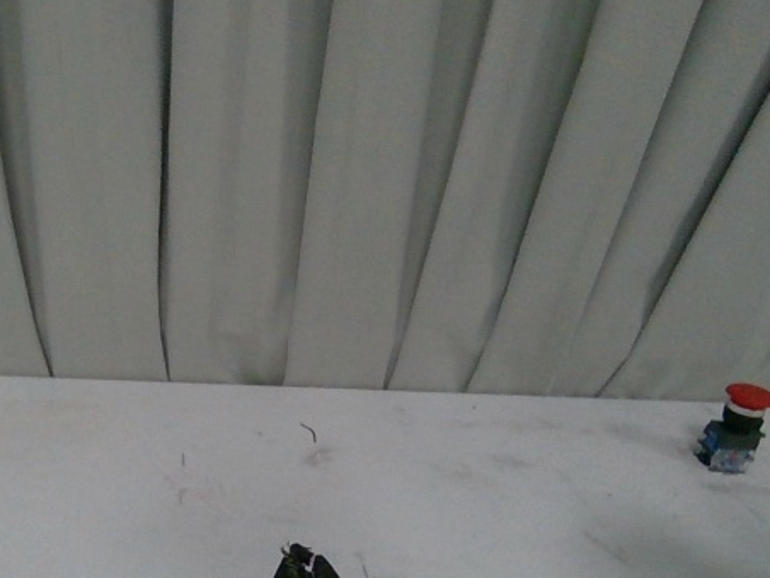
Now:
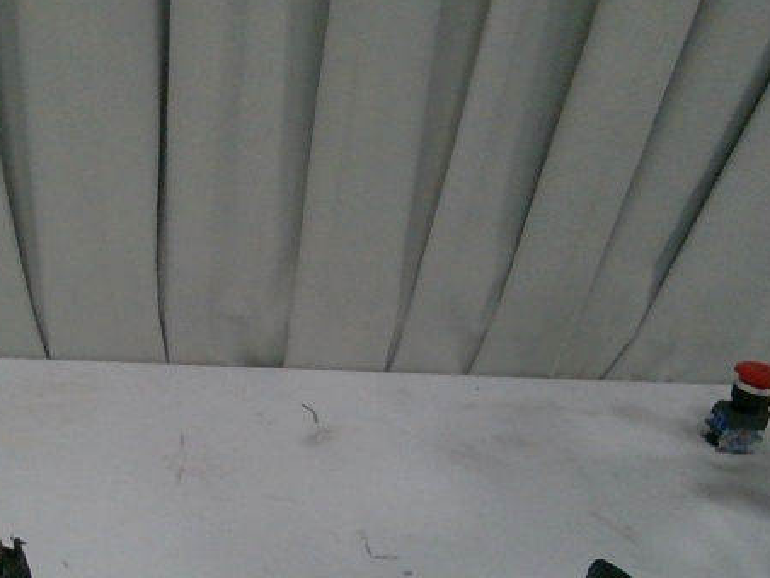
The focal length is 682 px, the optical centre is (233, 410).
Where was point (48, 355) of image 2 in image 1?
[51, 373]
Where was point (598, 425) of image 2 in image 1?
[593, 444]
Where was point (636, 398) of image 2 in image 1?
[630, 416]
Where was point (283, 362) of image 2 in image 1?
[283, 380]
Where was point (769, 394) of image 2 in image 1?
[760, 416]
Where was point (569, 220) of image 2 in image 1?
[564, 244]
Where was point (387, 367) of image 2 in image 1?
[385, 385]
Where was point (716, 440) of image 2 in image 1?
[708, 460]
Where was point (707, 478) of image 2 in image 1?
[699, 498]
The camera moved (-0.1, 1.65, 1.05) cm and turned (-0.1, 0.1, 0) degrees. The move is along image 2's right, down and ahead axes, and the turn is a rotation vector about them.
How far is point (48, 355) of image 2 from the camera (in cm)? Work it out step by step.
In image 1: (51, 373)
Lens distortion: small
With the camera's turn undone = (51, 373) rotated by (0.1, -0.1, 0) degrees = (50, 372)
Disparity in y = 372 - 355 = 17 px
Pixels from centre = 372 - 410 = -38 px
Depth = (focal length × move down - pixels from centre × move ahead) / disparity = (682 × 1.65 - (-38) × 1.05) / 17 = (1125.3 - (-39.9)) / 17 = 1165.2 / 17 = 68.5 cm
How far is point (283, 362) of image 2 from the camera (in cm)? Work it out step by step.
In image 1: (283, 380)
Lens distortion: small
With the camera's turn undone = (283, 380) rotated by (0.1, -0.1, 0) degrees = (282, 379)
Disparity in y = 379 - 362 = 17 px
Pixels from centre = 379 - 410 = -31 px
Depth = (focal length × move down - pixels from centre × move ahead) / disparity = (682 × 1.65 - (-31) × 1.05) / 17 = (1125.3 - (-32.55)) / 17 = 1157.85 / 17 = 68.1 cm
